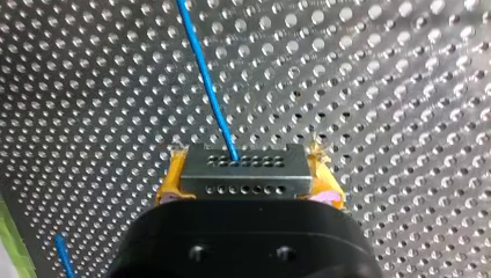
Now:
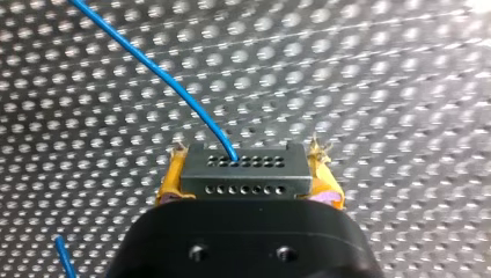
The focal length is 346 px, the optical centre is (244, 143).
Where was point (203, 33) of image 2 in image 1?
[369, 38]
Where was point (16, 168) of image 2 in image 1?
[148, 155]
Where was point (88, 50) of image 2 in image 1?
[240, 50]
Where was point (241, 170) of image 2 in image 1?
moved
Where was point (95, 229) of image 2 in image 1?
hidden
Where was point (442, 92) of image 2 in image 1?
out of view
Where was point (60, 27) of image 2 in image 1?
[214, 26]
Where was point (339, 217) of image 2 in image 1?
on the gripper
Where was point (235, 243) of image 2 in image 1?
on the gripper
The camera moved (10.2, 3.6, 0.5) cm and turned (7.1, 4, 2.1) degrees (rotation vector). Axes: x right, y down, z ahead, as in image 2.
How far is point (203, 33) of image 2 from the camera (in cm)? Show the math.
In image 1: (369, 38)
Lens distortion: small
Without the rotation = (369, 38) rotated by (-7.1, -4, -2.1) degrees = (336, 81)
Parallax in x = 336 - 203 = 133 px
Pixels from centre = 336 - 244 = 92 px
Depth = (focal length * move right - pixels from centre * move ahead) / parallax = (346 * 10.2 - 92 * 0.5) / 133 = (3529.2 - 46) / 133 = 3483.2 / 133 = 26.2 cm
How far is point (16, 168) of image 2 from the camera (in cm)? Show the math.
In image 1: (148, 155)
Lens distortion: small
Without the rotation = (148, 155) rotated by (-7.1, -4, -2.1) degrees = (121, 203)
Parallax in x = 121 - 16 = 105 px
Pixels from centre = 121 - 244 = -123 px
Depth = (focal length * move right - pixels from centre * move ahead) / parallax = (346 * 10.2 - (-123) * 0.5) / 105 = (3529.2 - (-61.5)) / 105 = 3590.7 / 105 = 34.2 cm
